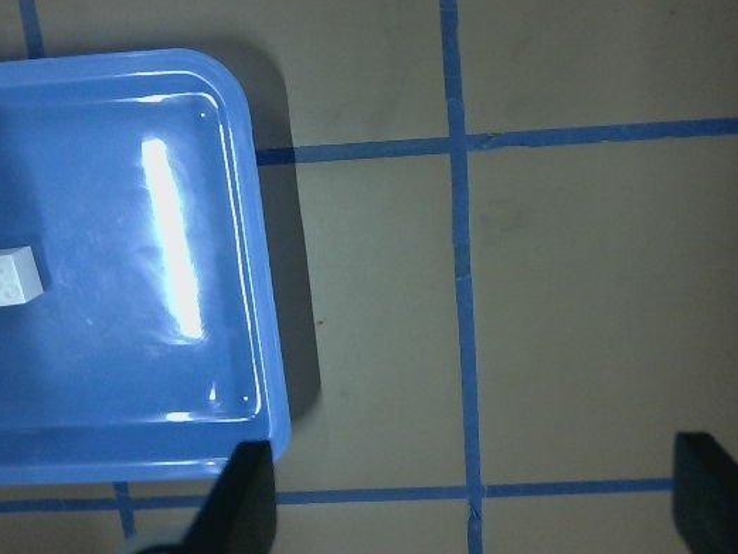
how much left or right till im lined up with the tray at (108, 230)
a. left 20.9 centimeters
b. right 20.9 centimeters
a.
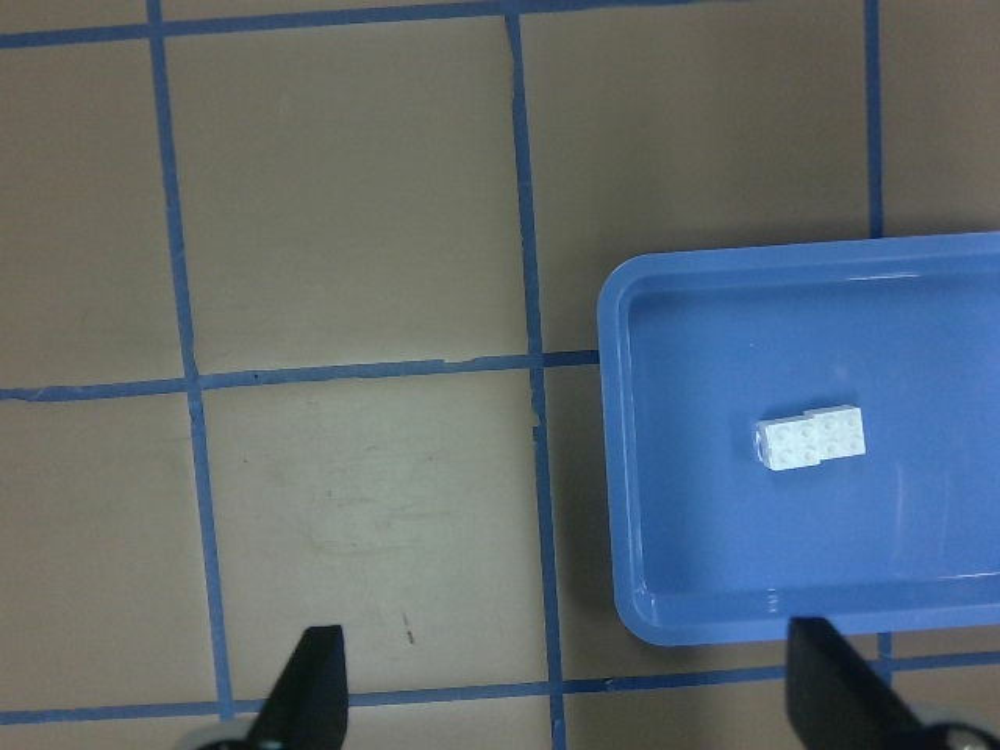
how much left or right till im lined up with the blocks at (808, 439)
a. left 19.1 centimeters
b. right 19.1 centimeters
b.
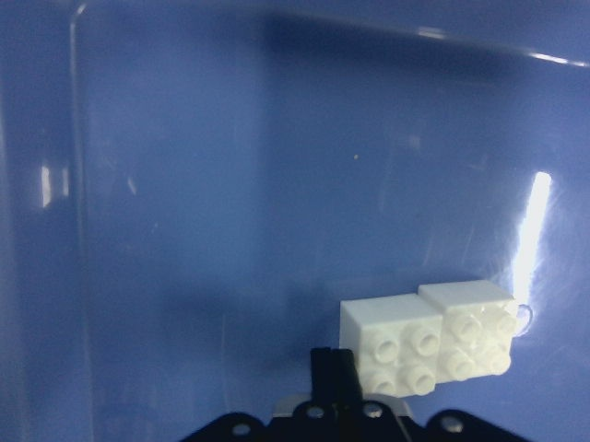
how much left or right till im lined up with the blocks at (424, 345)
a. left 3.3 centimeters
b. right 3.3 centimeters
b.
